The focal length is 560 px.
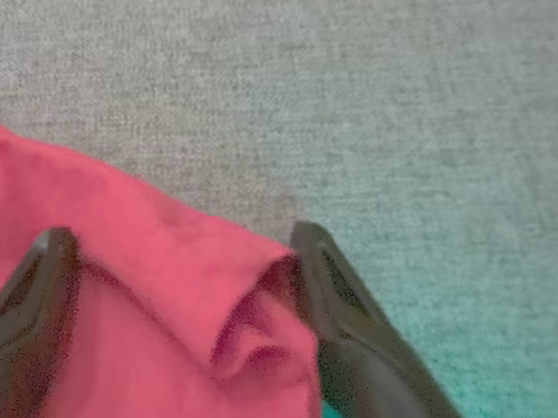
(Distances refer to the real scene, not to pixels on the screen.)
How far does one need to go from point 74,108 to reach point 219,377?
6.5 centimetres

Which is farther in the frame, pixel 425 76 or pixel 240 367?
pixel 425 76

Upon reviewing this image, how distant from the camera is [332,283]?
91 mm

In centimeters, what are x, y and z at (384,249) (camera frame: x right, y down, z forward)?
(1.8, 0.7, 10.5)

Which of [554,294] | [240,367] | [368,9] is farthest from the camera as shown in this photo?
[368,9]

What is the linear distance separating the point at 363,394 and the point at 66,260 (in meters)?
0.050

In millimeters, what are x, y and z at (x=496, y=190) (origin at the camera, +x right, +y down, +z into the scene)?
(39, -4, 111)

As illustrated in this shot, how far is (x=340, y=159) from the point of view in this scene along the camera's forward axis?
0.366 feet

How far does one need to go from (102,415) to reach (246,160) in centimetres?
5.3

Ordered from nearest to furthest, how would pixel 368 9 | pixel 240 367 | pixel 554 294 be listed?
1. pixel 240 367
2. pixel 554 294
3. pixel 368 9

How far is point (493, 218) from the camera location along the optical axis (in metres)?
0.109

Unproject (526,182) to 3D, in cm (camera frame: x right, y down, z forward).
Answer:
(4.5, -0.5, 11.2)

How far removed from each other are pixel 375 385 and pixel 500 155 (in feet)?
0.190

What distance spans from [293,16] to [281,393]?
8.2cm

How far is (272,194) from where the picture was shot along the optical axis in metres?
0.107

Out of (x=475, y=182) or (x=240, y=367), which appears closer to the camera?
(x=240, y=367)

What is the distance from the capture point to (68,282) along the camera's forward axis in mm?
89

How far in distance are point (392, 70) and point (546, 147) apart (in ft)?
0.105

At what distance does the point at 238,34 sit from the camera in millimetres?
123

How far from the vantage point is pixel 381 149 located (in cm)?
11.3

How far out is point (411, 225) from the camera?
4.22 inches

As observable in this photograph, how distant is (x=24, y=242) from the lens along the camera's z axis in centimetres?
9.4
